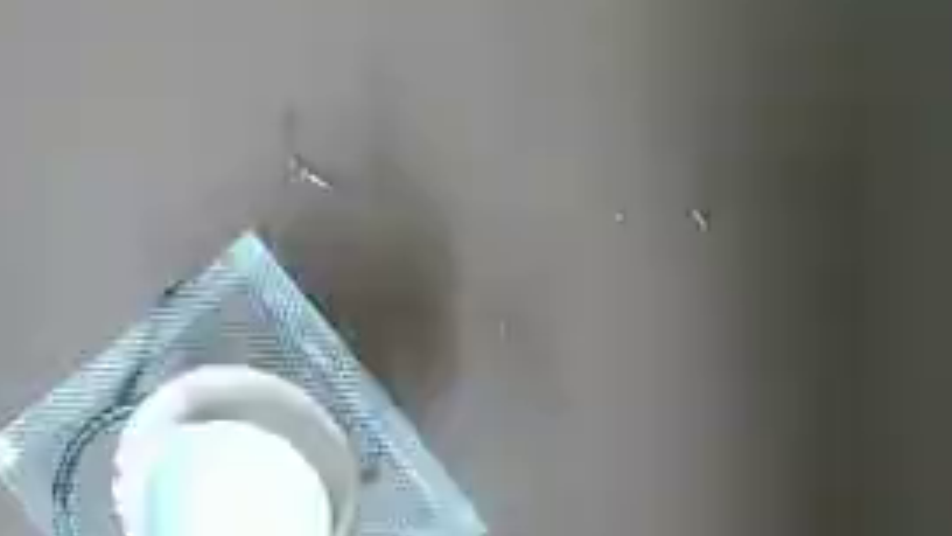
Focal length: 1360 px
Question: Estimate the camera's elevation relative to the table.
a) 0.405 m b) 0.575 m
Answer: b

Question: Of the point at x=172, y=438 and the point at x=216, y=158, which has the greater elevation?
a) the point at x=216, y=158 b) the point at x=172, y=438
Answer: b

